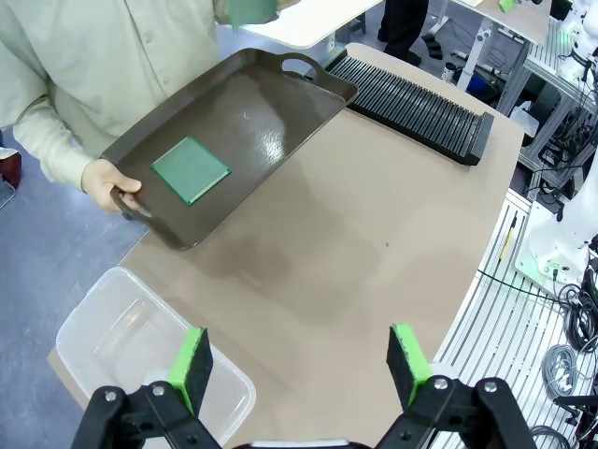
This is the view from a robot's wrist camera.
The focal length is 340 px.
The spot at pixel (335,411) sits 501mm from the camera.
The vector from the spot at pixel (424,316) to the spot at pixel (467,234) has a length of 206mm.
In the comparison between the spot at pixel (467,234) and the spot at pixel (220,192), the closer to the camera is the spot at pixel (220,192).
